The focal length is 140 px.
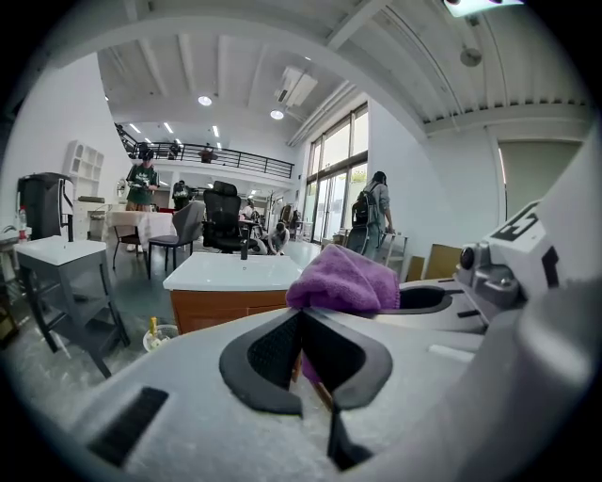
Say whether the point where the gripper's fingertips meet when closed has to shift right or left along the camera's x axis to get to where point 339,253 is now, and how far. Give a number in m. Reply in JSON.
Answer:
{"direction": "right", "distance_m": 0.025}

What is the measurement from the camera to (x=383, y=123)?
7.614ft

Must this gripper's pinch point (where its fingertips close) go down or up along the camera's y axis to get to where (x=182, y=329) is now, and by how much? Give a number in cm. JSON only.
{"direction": "down", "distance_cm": 31.4}

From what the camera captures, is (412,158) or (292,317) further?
(412,158)

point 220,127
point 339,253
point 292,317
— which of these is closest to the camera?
point 292,317

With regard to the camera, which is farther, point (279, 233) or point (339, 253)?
point (279, 233)

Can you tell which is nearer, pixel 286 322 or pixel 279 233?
pixel 286 322

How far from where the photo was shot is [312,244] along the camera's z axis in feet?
16.082

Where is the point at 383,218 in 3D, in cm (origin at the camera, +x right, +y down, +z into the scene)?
(100.3, -23.2, 158.1)

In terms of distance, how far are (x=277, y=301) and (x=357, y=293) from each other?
543 millimetres

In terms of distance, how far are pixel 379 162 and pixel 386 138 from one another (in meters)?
0.538

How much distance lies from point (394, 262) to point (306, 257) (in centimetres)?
188.5

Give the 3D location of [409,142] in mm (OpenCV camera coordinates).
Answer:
(1941, -1703, 1883)

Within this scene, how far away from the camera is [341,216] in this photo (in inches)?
156.24

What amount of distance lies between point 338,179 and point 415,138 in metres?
2.667

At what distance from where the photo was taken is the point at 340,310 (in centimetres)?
9.4

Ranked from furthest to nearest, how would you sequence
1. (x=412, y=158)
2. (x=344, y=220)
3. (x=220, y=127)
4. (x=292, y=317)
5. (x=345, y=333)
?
(x=220, y=127) → (x=344, y=220) → (x=412, y=158) → (x=292, y=317) → (x=345, y=333)

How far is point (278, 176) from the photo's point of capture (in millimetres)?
6106

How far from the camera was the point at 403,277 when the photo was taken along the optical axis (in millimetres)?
1981

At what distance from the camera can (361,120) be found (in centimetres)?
331.2

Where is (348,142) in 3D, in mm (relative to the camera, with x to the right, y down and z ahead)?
(1475, -2950, 3798)

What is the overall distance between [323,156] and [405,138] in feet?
11.505

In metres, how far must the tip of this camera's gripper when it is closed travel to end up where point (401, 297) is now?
0.088

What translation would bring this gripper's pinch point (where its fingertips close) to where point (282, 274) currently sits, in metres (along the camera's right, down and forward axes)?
(-0.095, 0.122, 0.560)

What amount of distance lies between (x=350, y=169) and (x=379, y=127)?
143.0 centimetres

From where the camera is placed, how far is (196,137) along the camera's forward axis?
14.158 ft

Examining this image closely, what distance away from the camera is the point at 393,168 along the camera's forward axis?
2.241 m
